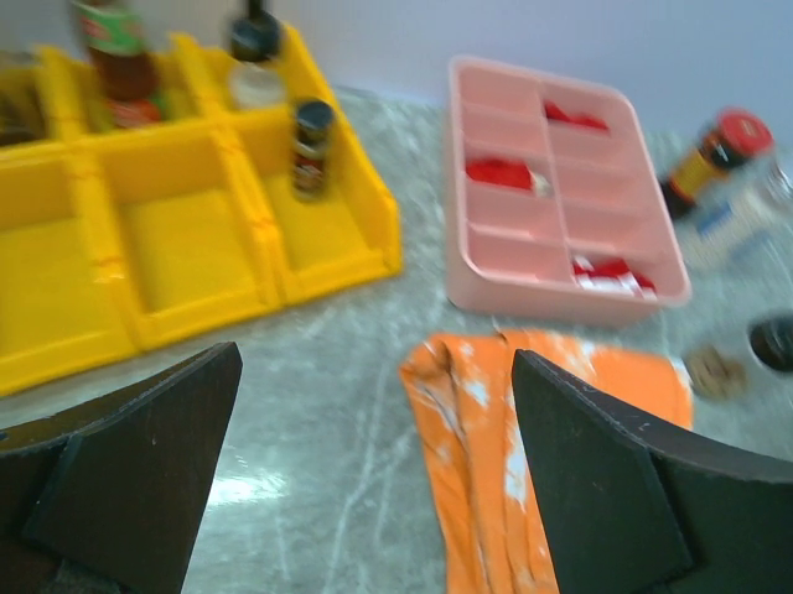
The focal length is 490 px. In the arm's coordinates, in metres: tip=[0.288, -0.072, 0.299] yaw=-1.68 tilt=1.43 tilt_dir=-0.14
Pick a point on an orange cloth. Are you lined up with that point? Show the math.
Orange cloth: pixel (455, 376)
Where the gripper would land if it went straight down: (308, 502)
Offset right in the picture ~ 0.110 m
Offset up in the picture ~ 0.099 m
Picture right, in the arm's axes = (cos(yaw), sin(yaw)) = (cos(-1.68), sin(-1.68)) = (-0.109, -0.994)
Picture up, in the arm's axes = (-sin(yaw), cos(yaw)) = (0.994, -0.109)
Move = offset right * picture right + offset up * picture up = 0.110 * (-0.109, -0.994) + 0.099 * (0.994, -0.109) = (0.086, -0.120) m
Target = tip + move = (0.288, -0.072) + (0.086, -0.120) = (0.374, -0.192) m
Distance to move = sqrt(0.086**2 + (-0.120)**2) = 0.148 m
Lined up (within 0.02 m)? 0.148 >= 0.02, so no
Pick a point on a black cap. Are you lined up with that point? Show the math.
Black cap: pixel (254, 36)
Where the gripper would land if it went straight down: (308, 502)
Offset right in the picture ~ -0.104 m
Offset up in the picture ~ 0.395 m
Picture right, in the arm's axes = (cos(yaw), sin(yaw)) = (cos(-1.68), sin(-1.68)) = (-0.109, -0.994)
Picture up, in the arm's axes = (-sin(yaw), cos(yaw)) = (0.994, -0.109)
Move = offset right * picture right + offset up * picture up = -0.104 * (-0.109, -0.994) + 0.395 * (0.994, -0.109) = (0.404, 0.060) m
Target = tip + move = (0.288, -0.072) + (0.404, 0.060) = (0.692, -0.012) m
Distance to move = sqrt(0.404**2 + 0.060**2) = 0.408 m
Lined up (within 0.02 m)? 0.408 >= 0.02, so no
